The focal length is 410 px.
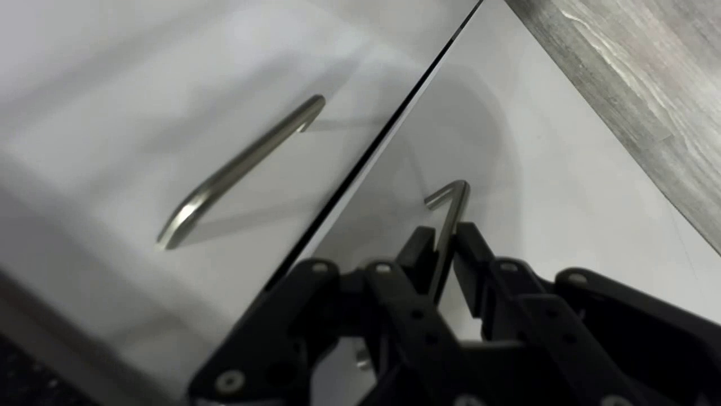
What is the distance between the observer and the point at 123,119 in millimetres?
166

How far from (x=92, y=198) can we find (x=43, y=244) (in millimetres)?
22

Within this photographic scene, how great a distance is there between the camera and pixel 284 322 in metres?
0.10

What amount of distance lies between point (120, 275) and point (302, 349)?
8.2cm

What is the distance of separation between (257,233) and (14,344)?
8.7 cm

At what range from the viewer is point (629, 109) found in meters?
0.74

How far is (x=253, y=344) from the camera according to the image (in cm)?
9.3

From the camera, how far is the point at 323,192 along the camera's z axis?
8.41 inches

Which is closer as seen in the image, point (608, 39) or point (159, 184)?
point (159, 184)

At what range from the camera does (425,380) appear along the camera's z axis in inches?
3.00

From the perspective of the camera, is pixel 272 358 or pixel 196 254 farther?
pixel 196 254

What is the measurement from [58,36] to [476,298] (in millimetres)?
190

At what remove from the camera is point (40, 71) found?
6.10 inches

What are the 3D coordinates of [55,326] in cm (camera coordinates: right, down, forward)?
(-9.1, 3.6, 12.3)

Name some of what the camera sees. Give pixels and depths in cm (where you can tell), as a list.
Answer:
- matching handle (243,164): 18.2 cm
- skinny metal handle (455,211)

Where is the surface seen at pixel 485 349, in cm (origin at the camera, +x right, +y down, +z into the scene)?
(2.7, 3.2, 9.2)

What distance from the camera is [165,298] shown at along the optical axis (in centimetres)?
14.5

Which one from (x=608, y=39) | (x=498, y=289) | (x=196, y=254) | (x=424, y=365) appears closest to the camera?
(x=424, y=365)
